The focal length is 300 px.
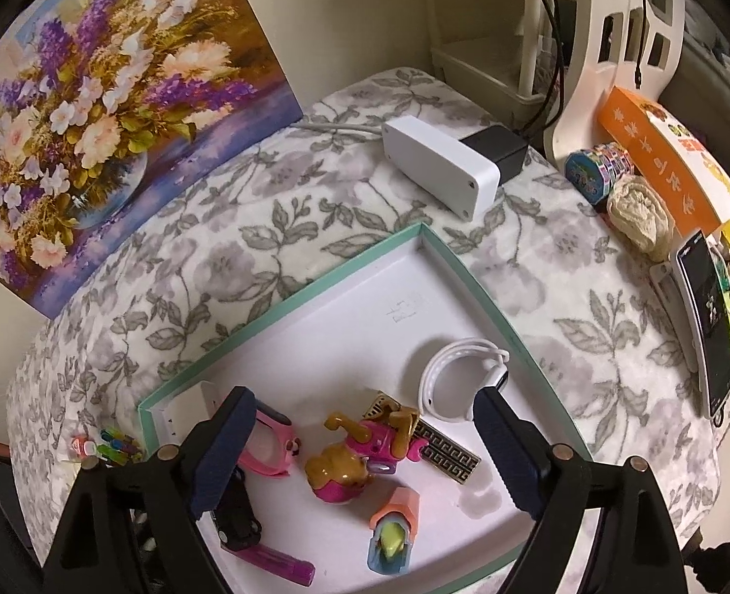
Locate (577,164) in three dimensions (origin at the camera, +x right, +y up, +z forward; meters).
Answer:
(0.207, 0.131, 0.220)

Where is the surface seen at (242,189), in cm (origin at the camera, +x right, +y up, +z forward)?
(-13.8, 12.2, 30.8)

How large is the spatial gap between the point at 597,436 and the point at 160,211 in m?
0.533

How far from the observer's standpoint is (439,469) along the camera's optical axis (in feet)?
0.560

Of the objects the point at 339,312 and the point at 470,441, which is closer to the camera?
the point at 470,441

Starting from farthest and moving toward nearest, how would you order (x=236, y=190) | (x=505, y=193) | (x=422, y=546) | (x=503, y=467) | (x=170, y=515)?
1. (x=236, y=190)
2. (x=505, y=193)
3. (x=422, y=546)
4. (x=503, y=467)
5. (x=170, y=515)

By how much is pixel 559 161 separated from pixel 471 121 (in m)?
0.107

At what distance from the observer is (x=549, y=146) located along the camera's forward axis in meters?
0.244

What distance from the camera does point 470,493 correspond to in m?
0.160

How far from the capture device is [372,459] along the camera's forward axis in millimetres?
152

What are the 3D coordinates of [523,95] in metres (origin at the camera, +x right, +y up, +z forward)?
(0.199, 0.255, 0.279)

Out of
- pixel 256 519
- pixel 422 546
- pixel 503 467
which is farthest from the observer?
pixel 256 519

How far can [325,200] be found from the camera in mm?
273

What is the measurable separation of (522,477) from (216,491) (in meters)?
0.090

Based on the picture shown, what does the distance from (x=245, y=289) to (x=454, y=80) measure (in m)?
0.442

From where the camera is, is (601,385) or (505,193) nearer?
(601,385)

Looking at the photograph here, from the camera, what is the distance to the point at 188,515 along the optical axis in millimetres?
46

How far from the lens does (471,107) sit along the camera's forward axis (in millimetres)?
298

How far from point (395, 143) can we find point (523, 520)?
1.050 feet

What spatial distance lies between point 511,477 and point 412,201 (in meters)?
0.231

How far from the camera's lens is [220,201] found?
1.015 ft

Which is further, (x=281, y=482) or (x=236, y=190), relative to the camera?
(x=236, y=190)

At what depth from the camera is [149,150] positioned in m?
0.273
